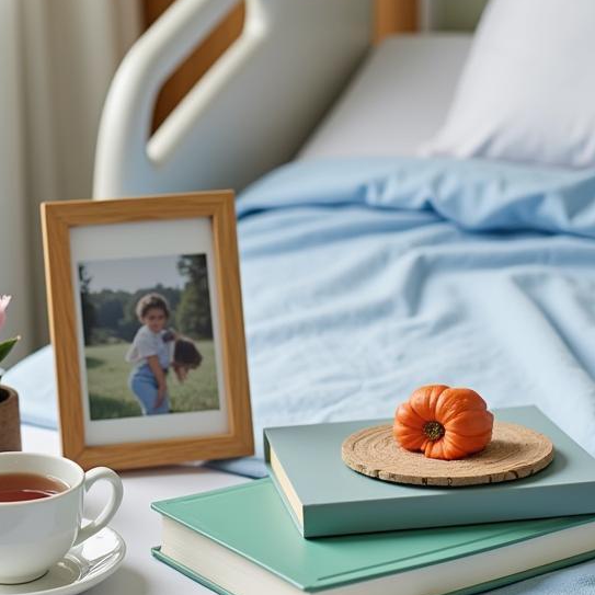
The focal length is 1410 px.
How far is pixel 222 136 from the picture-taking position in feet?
6.88

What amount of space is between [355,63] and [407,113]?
332mm

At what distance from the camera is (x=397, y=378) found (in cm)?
130

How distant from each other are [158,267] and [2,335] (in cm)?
128

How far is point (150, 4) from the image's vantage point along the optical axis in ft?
8.94

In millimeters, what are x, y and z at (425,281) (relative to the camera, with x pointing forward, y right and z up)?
(1621, 145, 18)

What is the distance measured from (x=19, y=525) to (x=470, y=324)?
72 cm

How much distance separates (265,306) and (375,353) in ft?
0.56

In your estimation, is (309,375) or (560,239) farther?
(560,239)

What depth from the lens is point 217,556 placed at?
0.91 meters

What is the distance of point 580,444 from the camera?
1150 mm

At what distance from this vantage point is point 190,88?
2.67 m

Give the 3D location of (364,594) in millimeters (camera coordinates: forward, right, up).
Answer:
(840, 40, -177)

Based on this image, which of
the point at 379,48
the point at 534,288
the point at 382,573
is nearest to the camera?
the point at 382,573

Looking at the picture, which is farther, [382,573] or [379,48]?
[379,48]

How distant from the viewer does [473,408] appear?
95 centimetres

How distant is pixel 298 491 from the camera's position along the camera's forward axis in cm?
91

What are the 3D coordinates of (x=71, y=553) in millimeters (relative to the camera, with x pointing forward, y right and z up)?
(938, -152, -173)

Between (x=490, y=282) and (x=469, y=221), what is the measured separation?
0.62 ft

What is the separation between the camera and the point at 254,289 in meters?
1.58

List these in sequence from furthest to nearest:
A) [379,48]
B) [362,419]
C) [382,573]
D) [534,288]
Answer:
1. [379,48]
2. [534,288]
3. [362,419]
4. [382,573]

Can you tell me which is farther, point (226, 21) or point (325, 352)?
point (226, 21)

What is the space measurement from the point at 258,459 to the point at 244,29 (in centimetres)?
151
